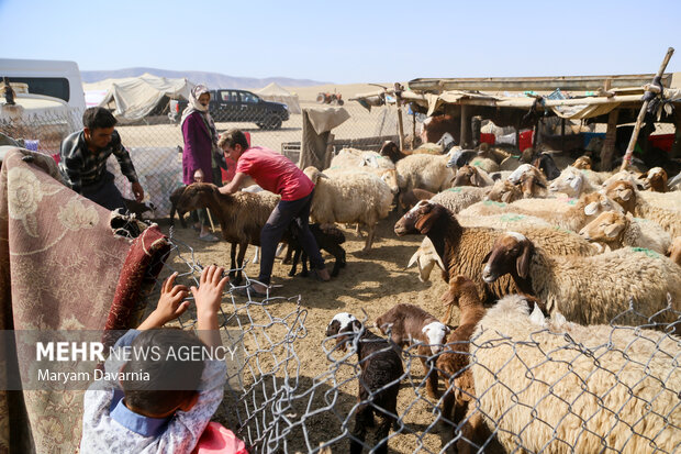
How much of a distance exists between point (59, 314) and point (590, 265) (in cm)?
406

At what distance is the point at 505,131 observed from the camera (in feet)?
59.3

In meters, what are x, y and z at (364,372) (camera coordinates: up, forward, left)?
(-0.99, 3.10, -0.16)

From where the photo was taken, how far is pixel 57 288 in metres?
2.10

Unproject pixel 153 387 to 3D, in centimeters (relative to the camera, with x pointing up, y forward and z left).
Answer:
(-52, 148, 61)

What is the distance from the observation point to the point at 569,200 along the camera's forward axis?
6.45 m

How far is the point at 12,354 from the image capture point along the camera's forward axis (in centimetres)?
228

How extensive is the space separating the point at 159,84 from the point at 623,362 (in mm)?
29268

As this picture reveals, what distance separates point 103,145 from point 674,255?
19.0 ft

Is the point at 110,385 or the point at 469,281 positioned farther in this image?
the point at 469,281

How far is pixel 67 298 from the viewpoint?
2100 mm

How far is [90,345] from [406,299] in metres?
4.06

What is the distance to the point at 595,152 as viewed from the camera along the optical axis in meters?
11.4

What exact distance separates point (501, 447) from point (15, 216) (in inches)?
128

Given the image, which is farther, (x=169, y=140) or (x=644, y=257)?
(x=169, y=140)

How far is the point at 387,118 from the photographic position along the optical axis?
17516 millimetres

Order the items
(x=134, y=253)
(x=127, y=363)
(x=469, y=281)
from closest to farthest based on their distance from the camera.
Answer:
(x=127, y=363) < (x=134, y=253) < (x=469, y=281)

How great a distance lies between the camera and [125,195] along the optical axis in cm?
788

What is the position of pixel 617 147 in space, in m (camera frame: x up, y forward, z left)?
(2.10, 11.98, -7.35)

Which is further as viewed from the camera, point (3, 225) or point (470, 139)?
point (470, 139)

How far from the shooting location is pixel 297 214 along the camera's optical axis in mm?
5586

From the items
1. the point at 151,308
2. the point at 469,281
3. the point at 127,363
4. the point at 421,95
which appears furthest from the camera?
the point at 421,95

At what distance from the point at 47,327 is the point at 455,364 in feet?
7.89
